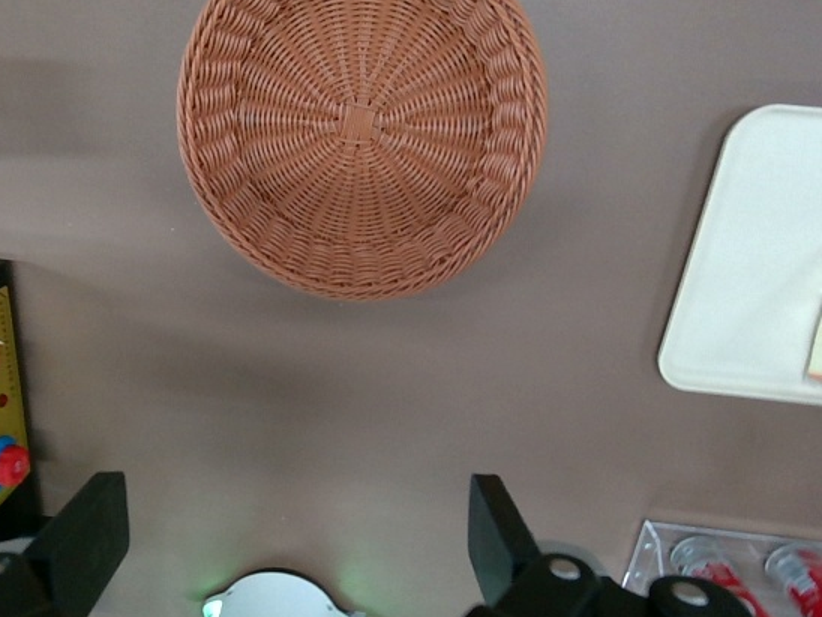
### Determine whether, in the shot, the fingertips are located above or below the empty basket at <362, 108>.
Below

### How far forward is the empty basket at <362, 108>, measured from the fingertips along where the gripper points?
36.8 centimeters

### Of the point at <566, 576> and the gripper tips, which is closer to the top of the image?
The gripper tips

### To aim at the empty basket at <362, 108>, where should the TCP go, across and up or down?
Right by 2.8 centimeters, then up by 15.5 centimeters

